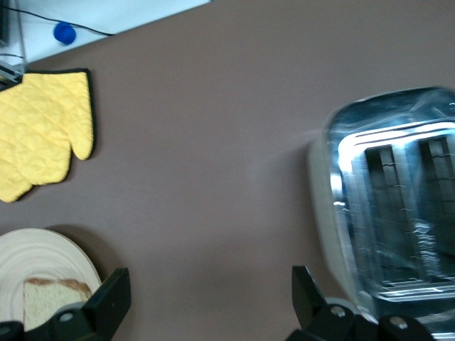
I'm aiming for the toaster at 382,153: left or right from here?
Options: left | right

right

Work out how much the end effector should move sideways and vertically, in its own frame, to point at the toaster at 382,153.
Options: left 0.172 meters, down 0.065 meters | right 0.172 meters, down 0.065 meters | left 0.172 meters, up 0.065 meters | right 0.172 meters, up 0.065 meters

right 0.172 meters, up 0.065 meters

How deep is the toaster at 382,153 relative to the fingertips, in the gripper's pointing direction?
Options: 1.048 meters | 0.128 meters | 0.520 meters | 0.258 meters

0.128 meters

